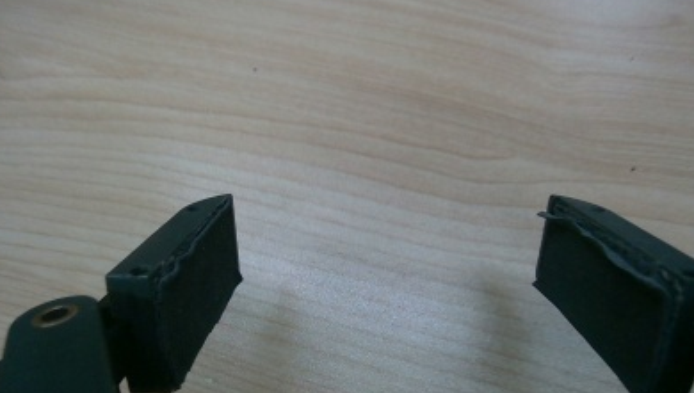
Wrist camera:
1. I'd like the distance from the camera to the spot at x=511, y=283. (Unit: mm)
The camera is 118 millimetres from the spot at x=511, y=283.
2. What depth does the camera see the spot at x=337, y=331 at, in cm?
Estimated at 11.5 centimetres.
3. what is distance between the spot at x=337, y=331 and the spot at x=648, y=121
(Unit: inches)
roughly 5.4 inches
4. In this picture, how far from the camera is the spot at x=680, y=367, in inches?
Around 2.5 inches.
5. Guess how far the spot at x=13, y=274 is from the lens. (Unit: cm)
The spot at x=13, y=274 sits about 13.0 centimetres away.
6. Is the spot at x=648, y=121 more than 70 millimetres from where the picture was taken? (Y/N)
Y
